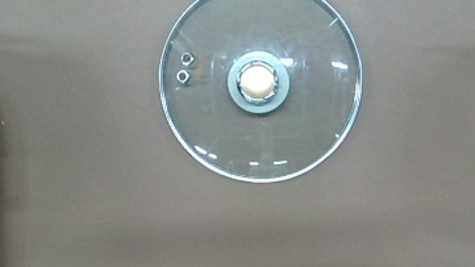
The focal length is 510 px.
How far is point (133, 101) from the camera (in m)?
0.61
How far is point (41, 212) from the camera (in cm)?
63.0
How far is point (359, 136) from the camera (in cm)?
61.7
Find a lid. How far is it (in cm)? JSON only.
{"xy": [261, 69], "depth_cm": 58.3}
